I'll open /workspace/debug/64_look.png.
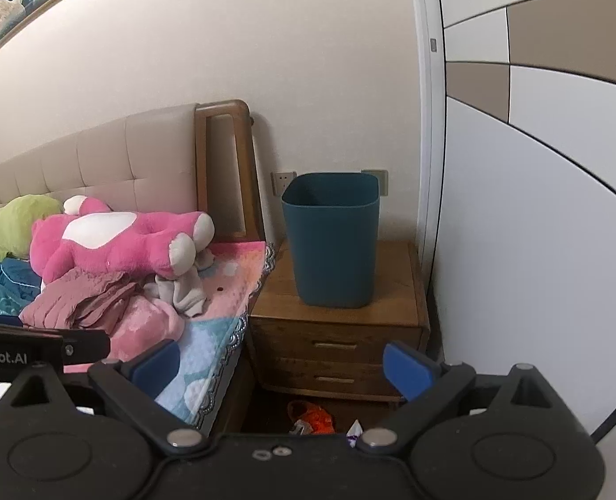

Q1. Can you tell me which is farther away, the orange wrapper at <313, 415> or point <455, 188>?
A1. orange wrapper at <313, 415>

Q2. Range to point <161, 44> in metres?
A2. 0.847

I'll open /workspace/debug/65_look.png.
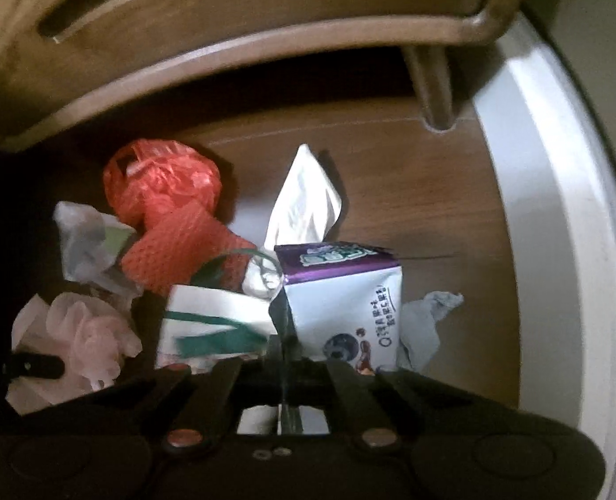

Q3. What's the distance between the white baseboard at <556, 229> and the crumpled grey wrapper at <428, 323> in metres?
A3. 0.126

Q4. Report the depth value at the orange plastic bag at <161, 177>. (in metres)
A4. 0.294

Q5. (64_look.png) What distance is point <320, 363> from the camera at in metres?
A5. 0.930

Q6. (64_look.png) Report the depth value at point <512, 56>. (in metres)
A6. 0.354

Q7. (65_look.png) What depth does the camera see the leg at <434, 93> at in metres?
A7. 0.246

